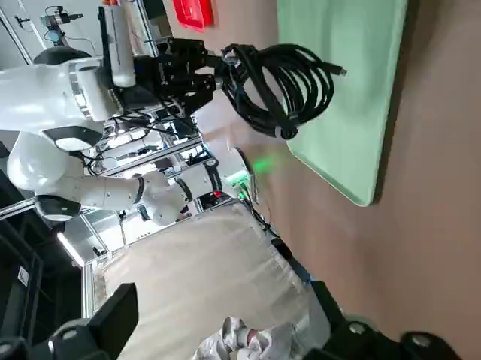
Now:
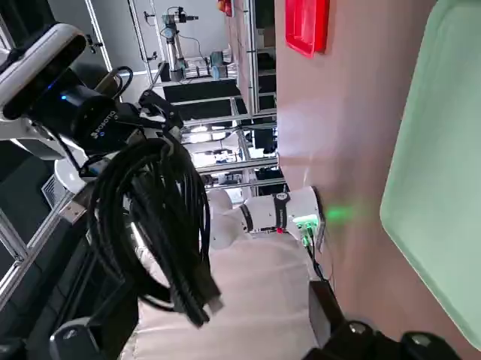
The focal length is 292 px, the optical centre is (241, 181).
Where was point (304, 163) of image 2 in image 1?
[224, 131]
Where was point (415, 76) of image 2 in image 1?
[280, 28]
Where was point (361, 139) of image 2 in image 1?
hidden
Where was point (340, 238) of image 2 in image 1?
[267, 182]
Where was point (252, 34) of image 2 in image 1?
[145, 24]
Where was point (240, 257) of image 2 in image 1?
[191, 239]
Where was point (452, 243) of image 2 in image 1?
[332, 142]
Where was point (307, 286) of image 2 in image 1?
[257, 244]
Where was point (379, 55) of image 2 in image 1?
[254, 17]
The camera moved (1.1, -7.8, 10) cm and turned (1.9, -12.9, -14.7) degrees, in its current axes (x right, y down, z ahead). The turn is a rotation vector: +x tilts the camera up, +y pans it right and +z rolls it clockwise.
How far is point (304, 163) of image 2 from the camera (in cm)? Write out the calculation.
In image 1: (224, 131)
Lens distortion: small
With the camera's turn undone = (224, 131) rotated by (-1.9, 12.9, 14.7) degrees = (302, 146)
Shift in y = 146 - 163 = -17 px
Pixels from centre = 146 - 181 = -35 px
Depth = (focal length * move down - pixels from centre * move ahead) / shift = (292 * (-7.8) - (-35) * 10) / (-17) = (-2277.6 - (-350)) / (-17) = -1927.6 / (-17) = 113.4 cm
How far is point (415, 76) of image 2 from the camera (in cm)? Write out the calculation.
In image 1: (280, 28)
Lens distortion: small
With the camera's turn undone = (280, 28) rotated by (-1.9, 12.9, 14.7) degrees = (388, 54)
Shift in x = 388 - 415 = -27 px
Pixels from centre = 388 - 241 = 147 px
Depth = (focal length * move right - pixels from centre * move ahead) / shift = (292 * 1.1 - 147 * 10) / (-27) = (321.2 - 1470) / (-27) = -1148.8 / (-27) = 42.5 cm
